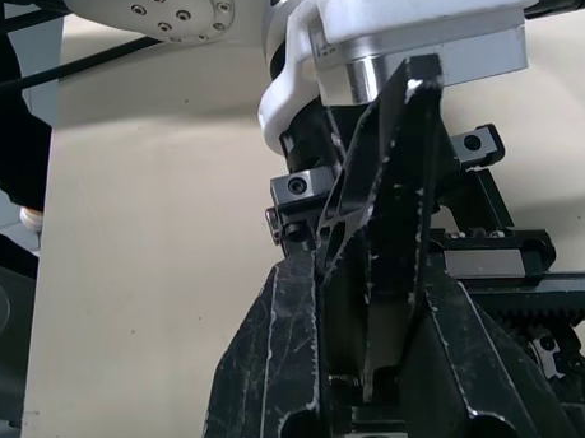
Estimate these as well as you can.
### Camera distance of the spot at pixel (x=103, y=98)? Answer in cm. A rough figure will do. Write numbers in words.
Twenty-four centimetres.

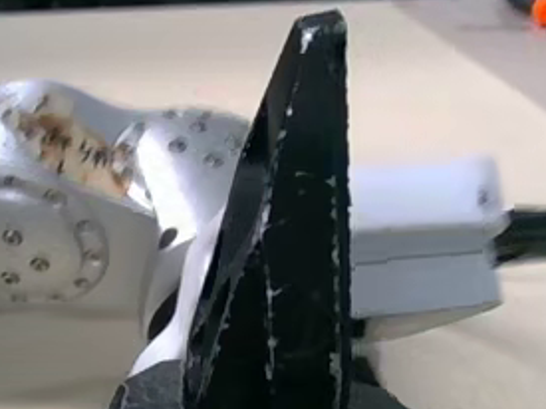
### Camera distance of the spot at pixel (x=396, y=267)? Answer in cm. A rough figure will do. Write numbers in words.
Thirteen centimetres.

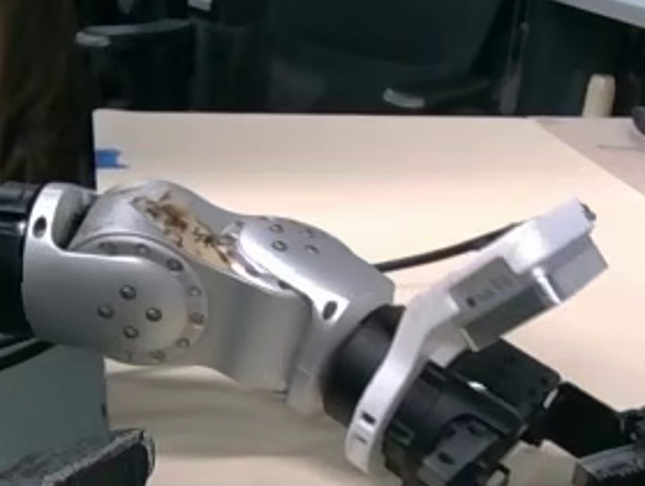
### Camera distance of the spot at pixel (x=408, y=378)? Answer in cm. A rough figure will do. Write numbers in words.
Twenty-nine centimetres.

